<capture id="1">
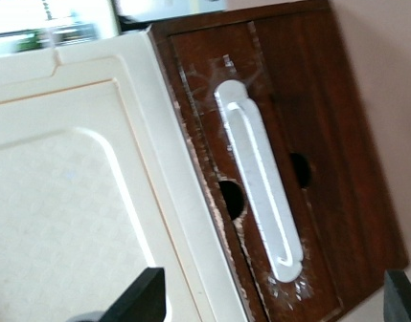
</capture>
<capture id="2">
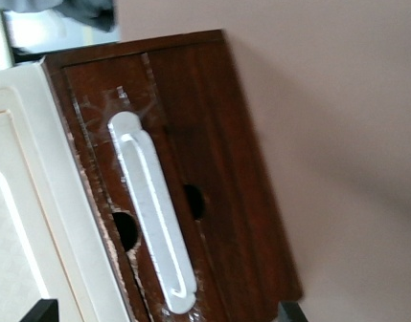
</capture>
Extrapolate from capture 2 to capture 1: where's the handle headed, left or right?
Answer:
Right
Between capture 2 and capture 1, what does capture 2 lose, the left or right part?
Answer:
Left
